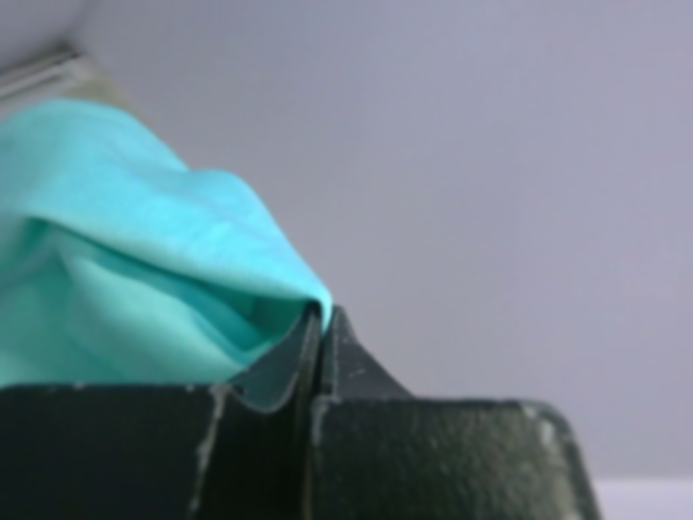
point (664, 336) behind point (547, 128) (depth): 14 cm
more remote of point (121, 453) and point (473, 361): Point (473, 361)
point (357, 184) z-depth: 59 cm
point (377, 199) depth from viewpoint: 59 cm
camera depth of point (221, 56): 52 cm
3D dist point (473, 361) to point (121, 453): 78 cm
